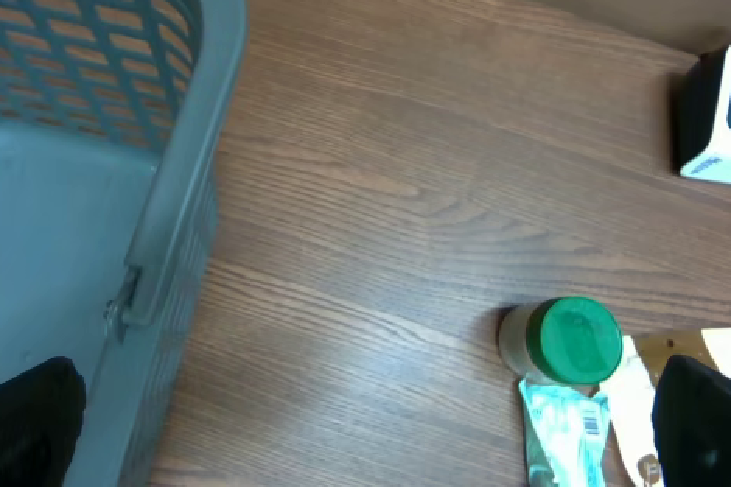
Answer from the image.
If a horizontal line swept up the image from its bottom edge, which would it touch first, the pale green pouch or the jar?
the pale green pouch

Should the operator aim the camera further left or right to push the grey basket at x=50, y=36 out of the frame sooner?
right

In a y-up frame laid over the photo, is the y component of the offset vector from the jar toward the pale green pouch positive or negative?
negative

Which way should a virtual pan shift the view, right or left, so that the jar drifts toward the edge?
left

Is a left pan the correct fix for the jar being off-centre?
no

